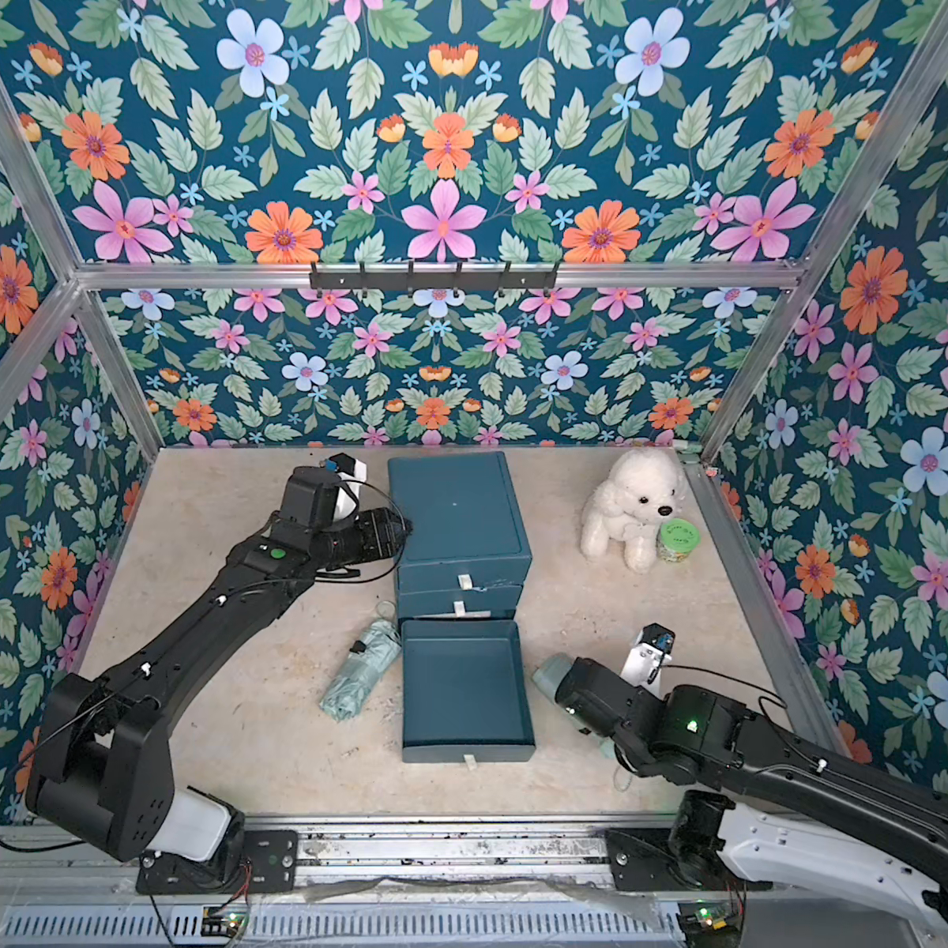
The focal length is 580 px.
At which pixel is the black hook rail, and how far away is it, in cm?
(459, 281), 93.6 cm
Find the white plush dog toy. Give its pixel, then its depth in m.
(645, 488), 0.925 m
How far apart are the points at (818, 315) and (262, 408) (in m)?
1.003
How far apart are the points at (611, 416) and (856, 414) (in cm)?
42.0
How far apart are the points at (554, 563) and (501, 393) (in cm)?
35.7
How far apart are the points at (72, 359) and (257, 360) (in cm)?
30.9
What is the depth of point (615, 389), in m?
1.156
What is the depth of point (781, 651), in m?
0.966
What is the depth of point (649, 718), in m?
0.585
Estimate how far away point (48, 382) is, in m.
0.923
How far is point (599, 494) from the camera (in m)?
0.969
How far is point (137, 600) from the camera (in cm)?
101.0
